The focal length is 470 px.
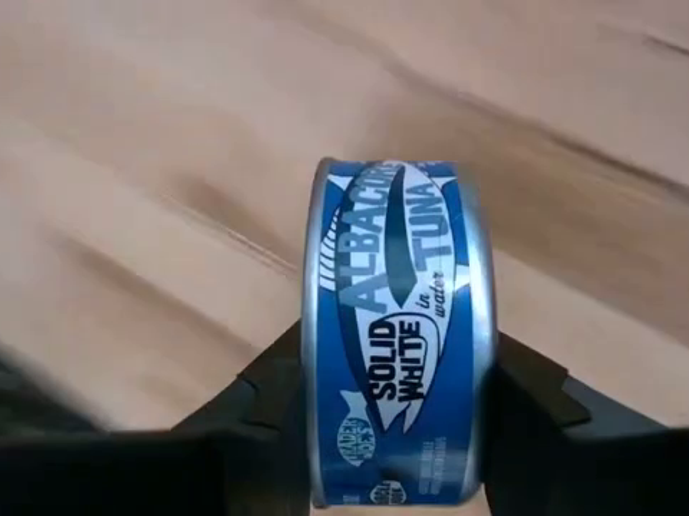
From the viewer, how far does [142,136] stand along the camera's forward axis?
0.189 metres

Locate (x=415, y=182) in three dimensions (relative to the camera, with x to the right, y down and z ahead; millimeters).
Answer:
(14, -15, 92)

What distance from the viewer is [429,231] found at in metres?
0.084

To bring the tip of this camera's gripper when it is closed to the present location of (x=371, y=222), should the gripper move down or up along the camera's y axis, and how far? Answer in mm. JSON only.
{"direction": "up", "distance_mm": 25}

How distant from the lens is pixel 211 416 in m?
0.063

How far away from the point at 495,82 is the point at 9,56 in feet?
0.654

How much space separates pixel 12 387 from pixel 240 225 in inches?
6.66

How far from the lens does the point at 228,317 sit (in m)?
0.200

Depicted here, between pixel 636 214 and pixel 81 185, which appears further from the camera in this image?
pixel 81 185

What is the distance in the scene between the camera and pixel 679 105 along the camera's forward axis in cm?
13.2

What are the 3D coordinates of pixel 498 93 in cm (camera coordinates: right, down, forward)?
(4.9, -5.2, 14.6)

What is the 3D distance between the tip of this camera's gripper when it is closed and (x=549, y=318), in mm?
78

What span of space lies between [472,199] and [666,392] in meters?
0.120

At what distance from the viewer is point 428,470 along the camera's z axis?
0.081 m

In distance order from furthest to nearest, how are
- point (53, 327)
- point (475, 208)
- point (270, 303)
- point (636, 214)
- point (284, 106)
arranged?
point (53, 327) > point (270, 303) > point (284, 106) > point (636, 214) > point (475, 208)

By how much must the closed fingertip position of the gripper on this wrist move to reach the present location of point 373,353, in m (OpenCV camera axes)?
(-0.007, -0.003, -0.031)

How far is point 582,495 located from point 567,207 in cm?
11.2

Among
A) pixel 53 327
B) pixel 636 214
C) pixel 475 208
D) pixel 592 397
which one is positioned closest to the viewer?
pixel 592 397

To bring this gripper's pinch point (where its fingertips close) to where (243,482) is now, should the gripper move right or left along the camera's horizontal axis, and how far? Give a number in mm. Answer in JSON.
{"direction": "left", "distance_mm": 22}

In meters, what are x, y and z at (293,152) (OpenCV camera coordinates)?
(-0.019, -0.039, 0.171)

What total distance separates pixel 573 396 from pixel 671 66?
0.114 metres

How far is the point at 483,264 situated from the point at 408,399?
2.7 cm

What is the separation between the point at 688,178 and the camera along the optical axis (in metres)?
0.137

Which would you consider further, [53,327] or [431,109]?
[53,327]

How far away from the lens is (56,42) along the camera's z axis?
0.620 ft

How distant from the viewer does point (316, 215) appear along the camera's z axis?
88 mm

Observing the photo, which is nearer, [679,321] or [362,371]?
[362,371]
